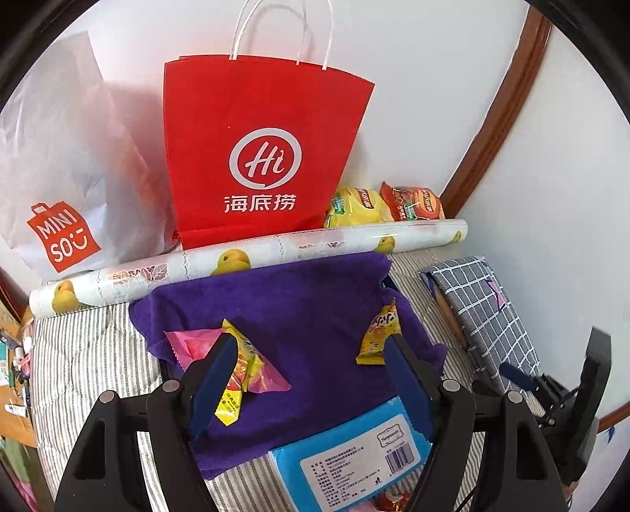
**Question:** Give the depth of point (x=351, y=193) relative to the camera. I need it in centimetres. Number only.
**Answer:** 43.5

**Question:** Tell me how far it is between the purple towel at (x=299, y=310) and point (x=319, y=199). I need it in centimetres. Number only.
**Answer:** 16.0

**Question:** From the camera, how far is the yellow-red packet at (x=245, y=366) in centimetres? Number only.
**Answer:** 20.6

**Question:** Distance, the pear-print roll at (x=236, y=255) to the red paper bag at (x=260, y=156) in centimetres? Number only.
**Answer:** 12.2

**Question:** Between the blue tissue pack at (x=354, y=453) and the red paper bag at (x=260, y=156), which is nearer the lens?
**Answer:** blue tissue pack

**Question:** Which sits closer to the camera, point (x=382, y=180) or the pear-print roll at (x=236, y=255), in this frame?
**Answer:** pear-print roll at (x=236, y=255)

